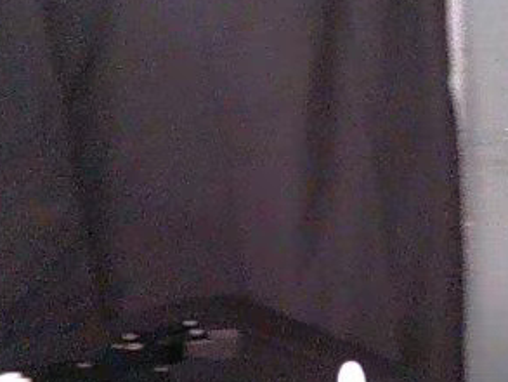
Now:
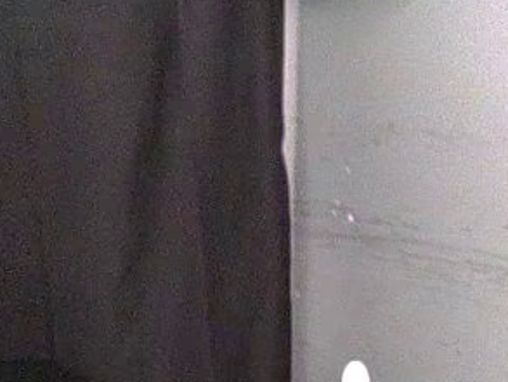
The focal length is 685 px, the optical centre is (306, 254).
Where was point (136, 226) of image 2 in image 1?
[314, 166]
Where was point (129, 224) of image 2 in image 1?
[308, 164]
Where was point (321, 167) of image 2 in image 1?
[493, 95]
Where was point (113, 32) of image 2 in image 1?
out of view
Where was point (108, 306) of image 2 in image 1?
[292, 243]
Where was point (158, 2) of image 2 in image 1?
out of view
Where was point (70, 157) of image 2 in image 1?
[252, 103]
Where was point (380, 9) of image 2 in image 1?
out of view
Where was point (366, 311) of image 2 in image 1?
out of view
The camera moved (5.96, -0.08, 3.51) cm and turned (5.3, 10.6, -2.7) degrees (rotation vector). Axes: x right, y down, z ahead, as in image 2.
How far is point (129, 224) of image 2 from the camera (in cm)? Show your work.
In image 1: (308, 164)
Lens distortion: small
With the camera's turn undone = (308, 164) rotated by (-5.3, -10.6, 2.7) degrees = (183, 224)
Shift in x = 183 - 129 = 54 px
Pixels from centre = 183 - 306 = -123 px
Depth = (focal length * move right - pixels from centre * move ahead) / shift = (685 * 5.96 - (-123) * 3.51) / 54 = (4082.6 - (-431.73)) / 54 = 4514.33 / 54 = 83.6 cm
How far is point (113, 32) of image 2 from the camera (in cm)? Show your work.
In image 1: out of view, so can't triangulate
Depth by eye: about 77.2 cm
